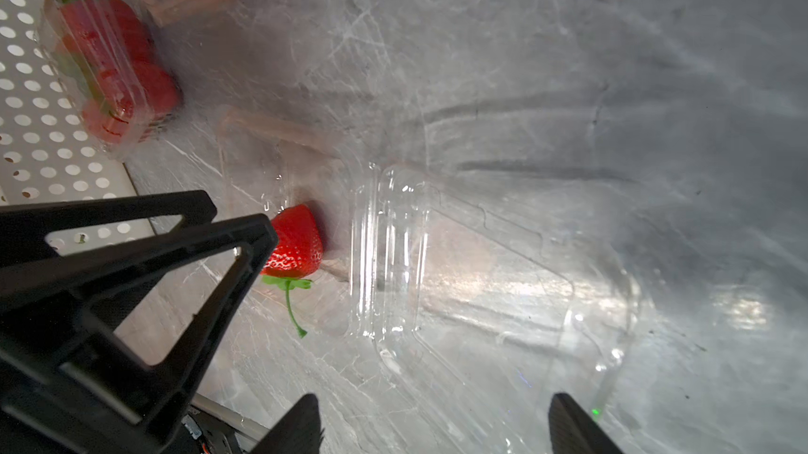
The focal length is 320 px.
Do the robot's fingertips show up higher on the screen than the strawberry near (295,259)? No.
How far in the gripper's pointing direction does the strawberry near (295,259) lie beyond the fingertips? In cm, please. 9.3 centimetres in the pointing direction.
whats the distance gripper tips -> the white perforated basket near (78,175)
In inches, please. Approximately 15.8 inches.
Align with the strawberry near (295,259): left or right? Looks like left.
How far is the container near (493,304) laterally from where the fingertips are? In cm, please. For the container near (493,304): 2.7 centimetres right.
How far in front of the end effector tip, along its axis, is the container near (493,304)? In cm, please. I'd say 6.1 centimetres.
